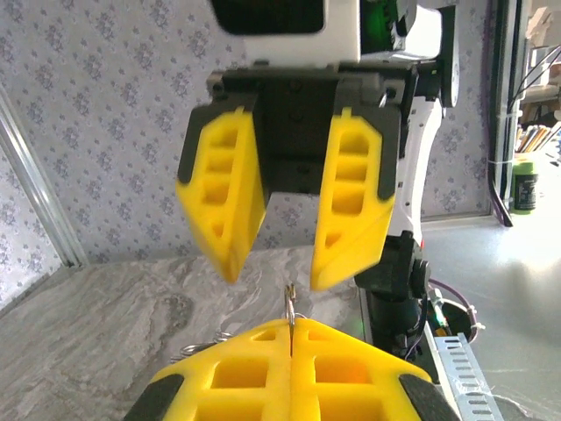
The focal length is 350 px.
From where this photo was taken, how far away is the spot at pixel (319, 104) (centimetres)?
Somewhere near 15.0 centimetres.
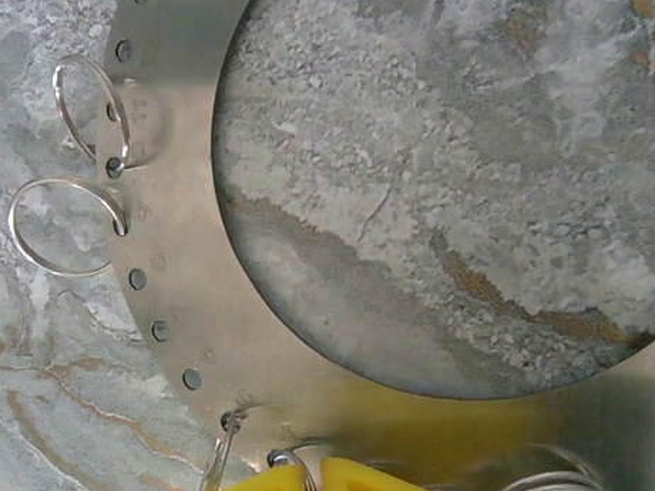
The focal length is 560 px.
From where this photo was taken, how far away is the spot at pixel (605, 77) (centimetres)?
Somewhere near 8.6 centimetres.
